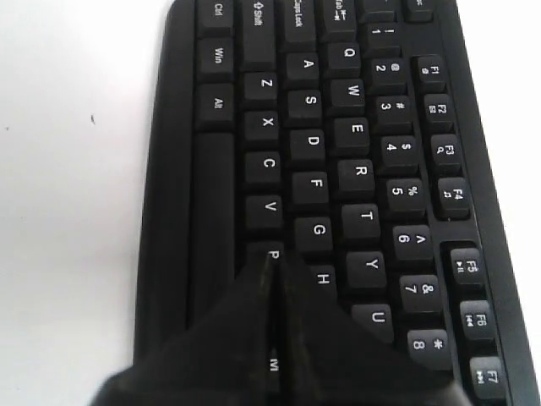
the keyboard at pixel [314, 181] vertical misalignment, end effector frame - 0.016 m up.
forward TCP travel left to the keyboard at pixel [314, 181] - 0.058 m.
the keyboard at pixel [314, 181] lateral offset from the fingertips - 0.017 m right.
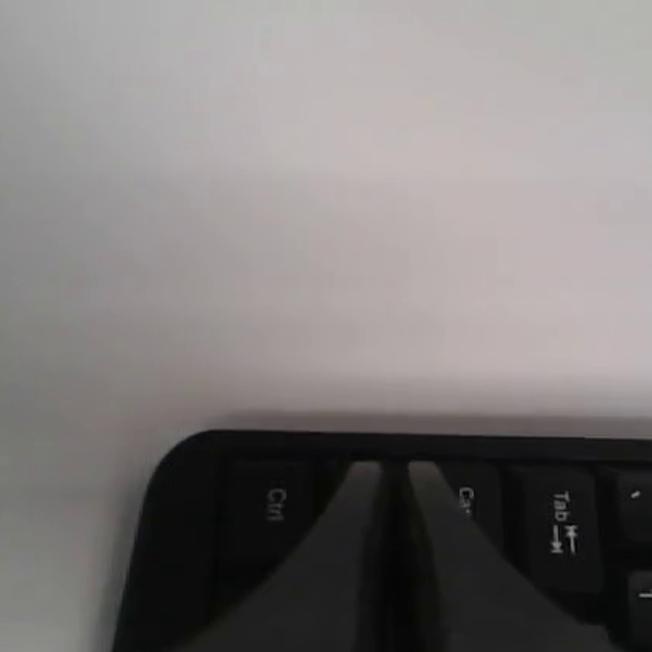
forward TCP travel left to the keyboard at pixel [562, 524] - 0.029 m.
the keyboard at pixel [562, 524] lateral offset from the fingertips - 0.034 m right.
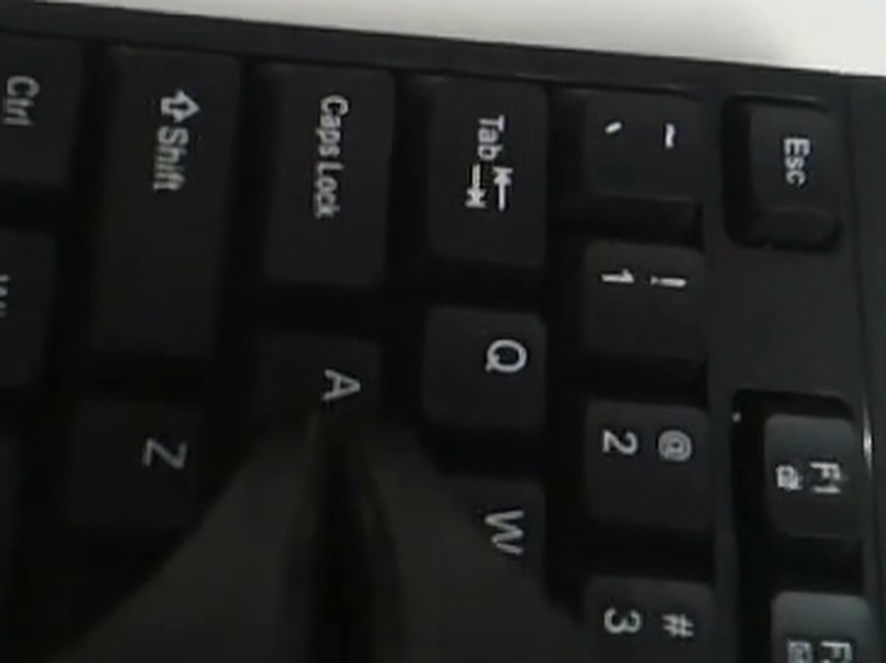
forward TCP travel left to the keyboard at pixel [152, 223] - 0.030 m.
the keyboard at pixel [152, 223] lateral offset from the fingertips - 0.020 m left.
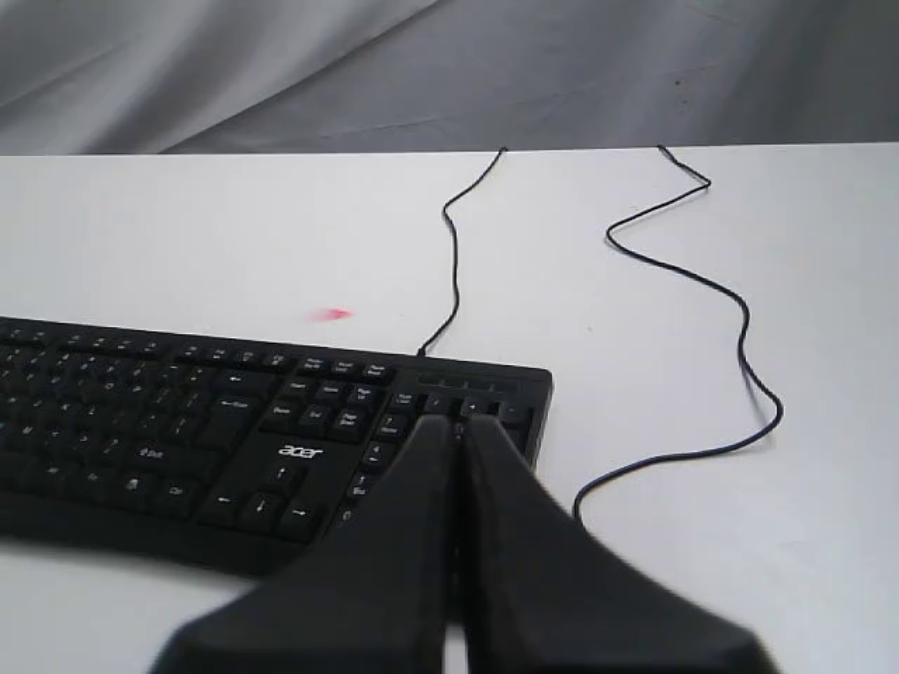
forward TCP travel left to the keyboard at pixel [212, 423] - 0.221 m.
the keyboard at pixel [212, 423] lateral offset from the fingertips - 0.123 m left.
